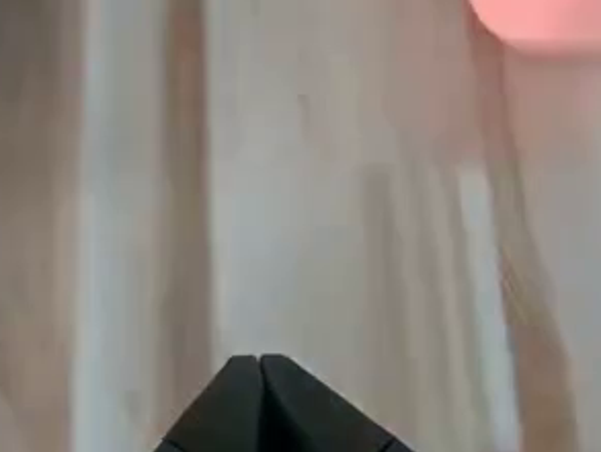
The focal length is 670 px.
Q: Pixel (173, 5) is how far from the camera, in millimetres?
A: Its depth is about 236 mm.
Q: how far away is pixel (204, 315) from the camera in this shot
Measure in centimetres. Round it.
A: 20 cm from the camera.
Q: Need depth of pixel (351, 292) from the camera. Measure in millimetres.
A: It's 207 mm away.
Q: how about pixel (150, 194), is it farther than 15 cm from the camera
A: Yes
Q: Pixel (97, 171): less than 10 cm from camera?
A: No
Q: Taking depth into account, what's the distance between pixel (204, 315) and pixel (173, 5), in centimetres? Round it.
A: Straight line: 11 cm.
